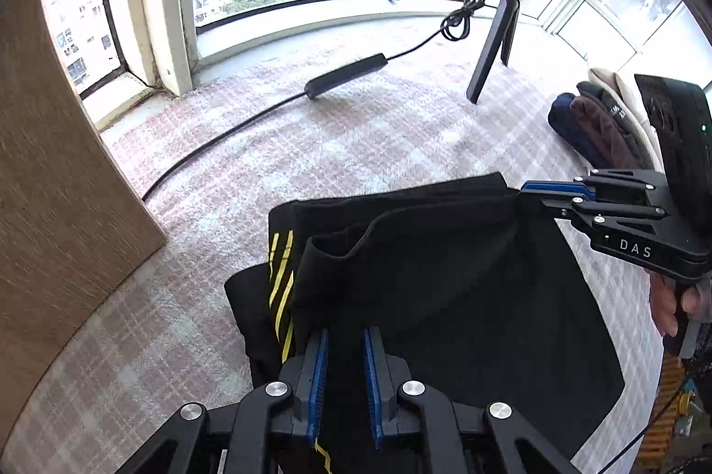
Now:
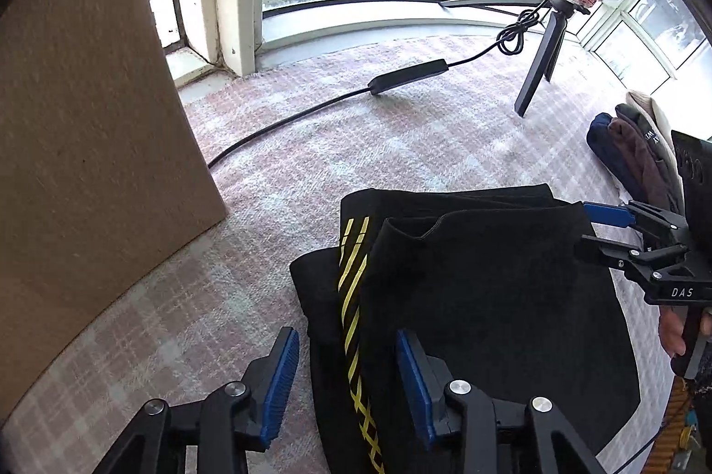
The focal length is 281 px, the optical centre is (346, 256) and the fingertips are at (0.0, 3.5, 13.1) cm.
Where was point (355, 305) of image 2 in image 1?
[288, 320]
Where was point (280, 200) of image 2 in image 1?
[215, 219]
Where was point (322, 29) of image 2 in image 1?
[262, 37]
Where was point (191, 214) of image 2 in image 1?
[132, 244]
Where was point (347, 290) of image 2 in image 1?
[278, 306]
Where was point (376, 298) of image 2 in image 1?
[308, 311]
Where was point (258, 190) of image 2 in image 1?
[194, 212]
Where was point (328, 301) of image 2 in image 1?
[258, 319]
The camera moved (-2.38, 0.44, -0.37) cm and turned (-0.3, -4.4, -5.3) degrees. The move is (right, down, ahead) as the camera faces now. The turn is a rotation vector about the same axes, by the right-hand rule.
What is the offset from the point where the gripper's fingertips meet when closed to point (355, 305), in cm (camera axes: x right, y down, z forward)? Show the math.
Same point in image 1: (288, 320)
Lens distortion: small
With the camera's turn undone = (288, 320) rotated by (0.3, 4.4, 5.3) degrees = (305, 313)
Parallax in x = 305 − 355 = -50 px
Pixels from centre = 305 − 346 = -41 px
Depth = (focal length × move right − pixels from centre × move ahead) ÷ parallax = (281 × (-2.38) − (-41) × (-0.37)) ÷ (-50) = (-668.78 − 15.17) ÷ (-50) = -683.95 ÷ (-50) = 13.7 cm
Right of the camera = (x − centre x) × depth ÷ focal length = (355 − 346) × 13.7 ÷ 281 = 0.4 cm
Down from the camera = (y − centre y) × depth ÷ focal length = (305 − 256) × 13.7 ÷ 281 = 2.4 cm
From the fingertips = (right, down, depth) − fingertips = (0.4, 2.4, 13.7) − (0.0, 3.5, 13.1) = (0.4, -1.1, 0.6) cm
Between the fingers? maybe
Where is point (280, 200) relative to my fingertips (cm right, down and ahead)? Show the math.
Same point in image 1: (215, 219)
Lens distortion: too large to triangulate
Depth ≈ 16.1 cm
Right of the camera = (x − centre x) × depth ÷ focal length = (280 − 346) × 16.1 ÷ 281 = -3.8 cm
Down from the camera = (y − centre y) × depth ÷ focal length = (200 − 256) × 16.1 ÷ 281 = -3.2 cm
From the fingertips = (right, down, depth) − fingertips = (-3.8, -3.2, 16.1) − (0.0, 3.5, 13.1) = (-3.8, -6.7, 3.0) cm
Between the fingers? no
